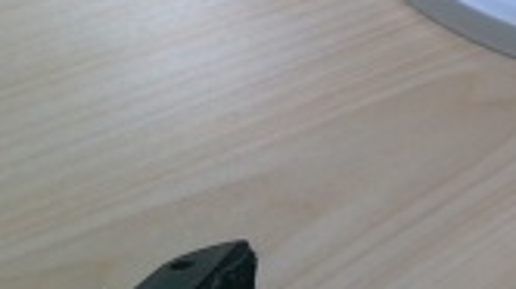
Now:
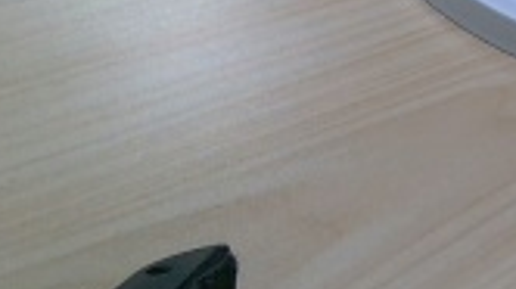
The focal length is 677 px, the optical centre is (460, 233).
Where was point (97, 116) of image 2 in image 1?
[92, 113]
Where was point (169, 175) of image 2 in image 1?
[159, 165]
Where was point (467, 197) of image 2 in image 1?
[435, 177]
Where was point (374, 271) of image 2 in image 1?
[348, 247]
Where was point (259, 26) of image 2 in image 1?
[240, 24]
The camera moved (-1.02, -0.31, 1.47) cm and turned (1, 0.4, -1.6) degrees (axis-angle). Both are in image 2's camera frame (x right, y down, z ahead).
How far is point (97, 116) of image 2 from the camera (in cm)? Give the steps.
Match in image 1: (92, 113)
Lens distortion: small
Corrected for the turn = (92, 113) rotated by (-1, -0.4, 1.6) degrees = (90, 114)
Parallax in x = 90 - 97 = -7 px, too small to triangulate
Depth ≈ 17.9 cm
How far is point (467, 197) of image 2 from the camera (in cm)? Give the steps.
Match in image 1: (435, 177)
Lens distortion: small
Corrected for the turn = (435, 177) rotated by (-1, -0.4, 1.6) degrees = (432, 188)
Parallax in x = 432 - 467 = -35 px
Pixels from centre = 432 - 460 = -28 px
Depth = (focal length × move right - pixels from centre × move ahead) / parallax = (677 × (-1.02) - (-28) × 1.47) / (-35) = (-690.54 - (-41.16)) / (-35) = -649.38 / (-35) = 18.6 cm
